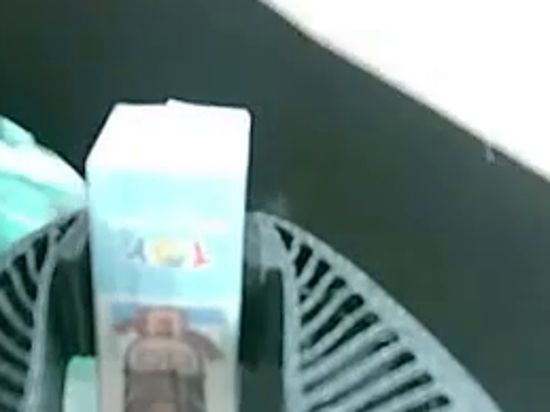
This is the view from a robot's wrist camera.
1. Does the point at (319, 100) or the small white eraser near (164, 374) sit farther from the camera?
point at (319, 100)
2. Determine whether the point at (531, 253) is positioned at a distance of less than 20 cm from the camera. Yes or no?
no
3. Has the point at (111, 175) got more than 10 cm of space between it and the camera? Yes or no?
yes
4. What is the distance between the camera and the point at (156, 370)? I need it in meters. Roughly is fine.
0.13
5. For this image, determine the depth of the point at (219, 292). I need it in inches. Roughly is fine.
5
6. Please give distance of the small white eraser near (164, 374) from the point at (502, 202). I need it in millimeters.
321
